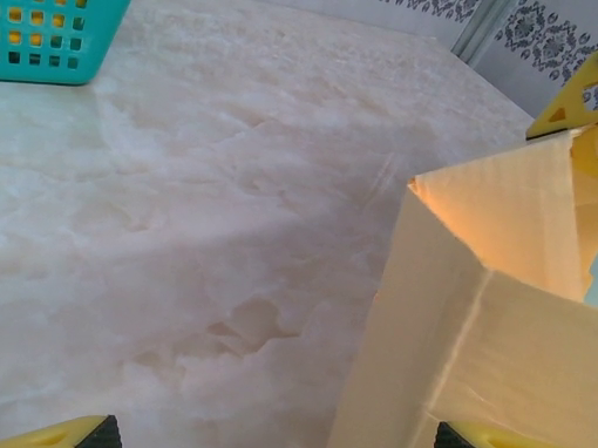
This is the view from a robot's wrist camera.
If a printed copy of the photo were rotated by 180 degrees once, where would the tan paper box at (483, 333) be, right or left?
[A] right
[B] left
B
Laying a cloth over one half of the frame, right or left, which half leaves the part of the basket at (48, 35) uncovered?
[A] right
[B] left
A
A card covers exactly one half of the image, right or left. Which half must it be if the part of the basket at (48, 35) is showing?
[A] left
[B] right
B
Which side edge of the image, left or right, would the tan paper box at (483, 333) reach first if pushed sideways along the shortest route out?
[A] right
[B] left
A
